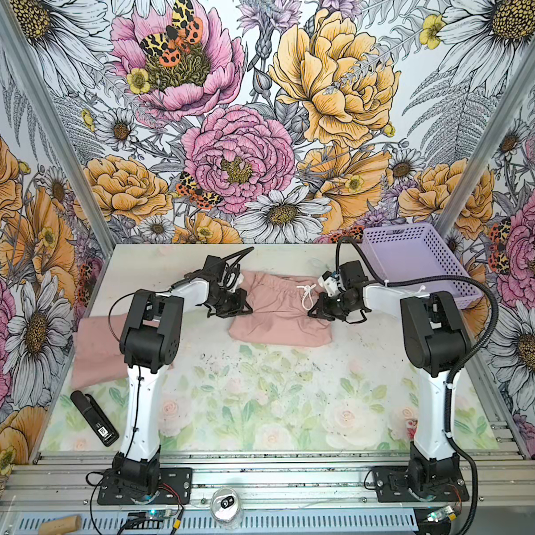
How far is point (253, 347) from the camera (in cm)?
97.7
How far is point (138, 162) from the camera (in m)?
1.018
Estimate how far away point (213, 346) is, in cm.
97.3
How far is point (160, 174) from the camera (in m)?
1.049
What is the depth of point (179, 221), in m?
1.190
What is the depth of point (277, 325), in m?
0.977
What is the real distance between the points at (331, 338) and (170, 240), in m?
0.690
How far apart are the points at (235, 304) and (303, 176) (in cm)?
45.4
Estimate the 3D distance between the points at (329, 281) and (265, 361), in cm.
30.2
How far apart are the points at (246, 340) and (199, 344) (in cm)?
13.8
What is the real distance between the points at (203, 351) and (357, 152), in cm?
73.5
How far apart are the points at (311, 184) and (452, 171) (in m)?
0.433
